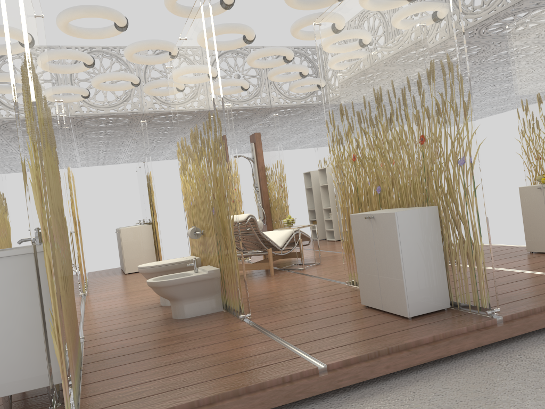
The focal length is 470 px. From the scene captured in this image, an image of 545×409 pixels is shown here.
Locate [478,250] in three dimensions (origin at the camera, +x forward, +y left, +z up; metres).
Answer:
(2.99, -1.30, -0.29)

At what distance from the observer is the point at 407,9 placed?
3337 mm

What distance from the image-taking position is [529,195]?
16.6ft

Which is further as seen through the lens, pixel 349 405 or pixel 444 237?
pixel 444 237

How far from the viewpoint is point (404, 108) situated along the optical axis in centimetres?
351

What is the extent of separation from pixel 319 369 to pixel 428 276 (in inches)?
45.6

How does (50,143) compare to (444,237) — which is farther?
(444,237)

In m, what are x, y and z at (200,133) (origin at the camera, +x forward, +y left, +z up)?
(4.22, 0.64, 0.63)

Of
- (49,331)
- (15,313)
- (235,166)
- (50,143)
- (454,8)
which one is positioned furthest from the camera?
(235,166)

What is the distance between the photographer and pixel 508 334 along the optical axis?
2.91 meters

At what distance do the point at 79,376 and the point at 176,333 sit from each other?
1.05m

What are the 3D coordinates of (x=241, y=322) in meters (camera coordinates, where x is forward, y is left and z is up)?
(3.69, 0.24, -0.92)

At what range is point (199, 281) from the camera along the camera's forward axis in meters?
4.08

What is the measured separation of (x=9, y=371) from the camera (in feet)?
7.55

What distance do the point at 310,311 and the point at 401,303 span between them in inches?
32.5

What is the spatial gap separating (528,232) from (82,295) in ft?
17.9

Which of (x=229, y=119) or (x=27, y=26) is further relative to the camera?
(x=229, y=119)

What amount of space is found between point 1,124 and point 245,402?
752 centimetres

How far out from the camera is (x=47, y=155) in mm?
2341

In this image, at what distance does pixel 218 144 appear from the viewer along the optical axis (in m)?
3.72

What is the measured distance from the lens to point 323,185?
31.2 ft

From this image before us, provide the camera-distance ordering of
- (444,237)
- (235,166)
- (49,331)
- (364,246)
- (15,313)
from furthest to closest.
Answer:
(235,166)
(364,246)
(444,237)
(15,313)
(49,331)

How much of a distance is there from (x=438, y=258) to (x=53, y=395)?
2.47 meters
